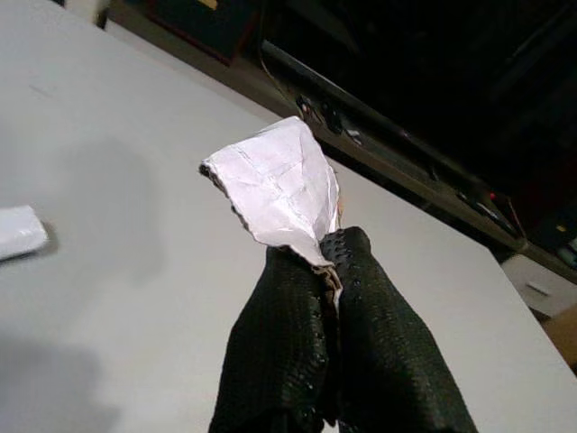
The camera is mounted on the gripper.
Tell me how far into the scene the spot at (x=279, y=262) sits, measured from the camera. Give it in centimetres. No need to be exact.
7 cm

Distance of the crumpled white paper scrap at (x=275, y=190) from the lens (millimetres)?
92 mm

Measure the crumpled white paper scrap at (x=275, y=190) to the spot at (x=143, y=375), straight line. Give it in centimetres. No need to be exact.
16 cm

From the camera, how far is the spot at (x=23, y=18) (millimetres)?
379 mm

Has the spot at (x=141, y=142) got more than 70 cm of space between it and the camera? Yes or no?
no

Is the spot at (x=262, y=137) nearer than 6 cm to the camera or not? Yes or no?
no

